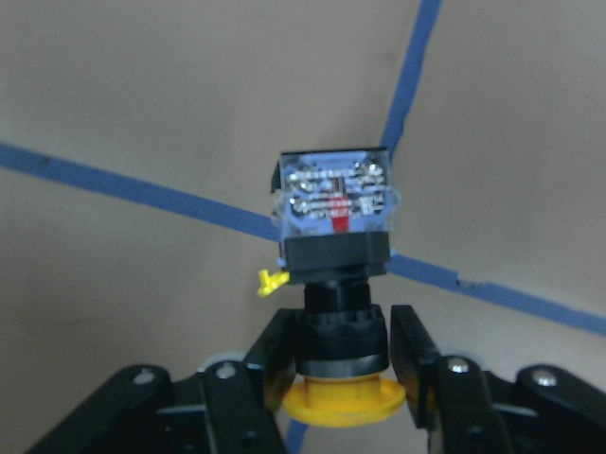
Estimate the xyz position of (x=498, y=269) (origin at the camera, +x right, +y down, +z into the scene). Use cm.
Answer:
(9.5, 2.2, 22.3)

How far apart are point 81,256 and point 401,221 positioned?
0.14 metres

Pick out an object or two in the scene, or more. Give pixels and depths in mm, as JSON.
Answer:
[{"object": "button", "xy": [333, 248], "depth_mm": 129}, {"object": "yellow cap", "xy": [345, 400], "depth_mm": 130}]

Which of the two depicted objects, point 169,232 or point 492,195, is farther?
point 492,195

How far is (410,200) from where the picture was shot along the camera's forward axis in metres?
0.21

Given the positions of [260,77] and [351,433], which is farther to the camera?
[351,433]

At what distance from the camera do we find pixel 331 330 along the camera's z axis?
13.1 cm

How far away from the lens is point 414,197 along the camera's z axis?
0.695ft

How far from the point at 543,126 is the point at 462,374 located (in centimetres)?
16.2

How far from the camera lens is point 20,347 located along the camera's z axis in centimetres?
18.4

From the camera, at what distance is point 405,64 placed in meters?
0.20

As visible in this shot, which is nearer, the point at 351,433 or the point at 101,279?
the point at 101,279

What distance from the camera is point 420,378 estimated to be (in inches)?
4.44

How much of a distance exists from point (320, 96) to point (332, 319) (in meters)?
0.11

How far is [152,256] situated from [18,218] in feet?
0.18

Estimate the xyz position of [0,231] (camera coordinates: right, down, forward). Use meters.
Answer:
(-0.126, 0.002, 0.179)

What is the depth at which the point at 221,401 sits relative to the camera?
0.318 ft

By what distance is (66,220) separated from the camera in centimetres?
18.4
